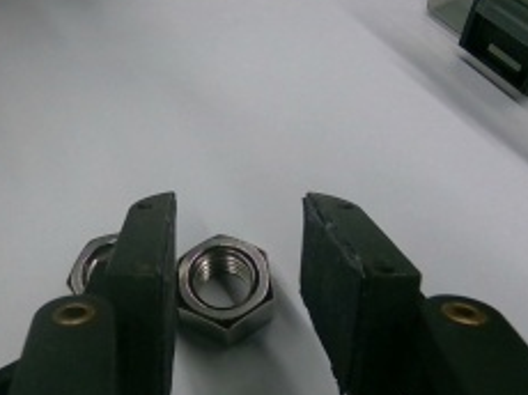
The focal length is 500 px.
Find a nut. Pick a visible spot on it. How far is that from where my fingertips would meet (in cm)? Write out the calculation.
Where the fingertips would meet: at (238, 232), depth ~ 11.2 cm
Nut: at (226, 260), depth ~ 10.5 cm
Forward = object depth - fingertip depth = 10.5 - 11.2 = -0.7 cm
Right of the fingertips ~ -0.3 cm
Down from the fingertips ~ 0.5 cm
Distance = sqrt(forward**2 + right**2 + down**2) = sqrt((-0.7)**2 + (-0.3)**2 + 0.5**2) = 0.9 cm
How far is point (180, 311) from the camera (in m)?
0.100
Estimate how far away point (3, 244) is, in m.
0.135
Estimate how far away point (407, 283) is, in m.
0.065
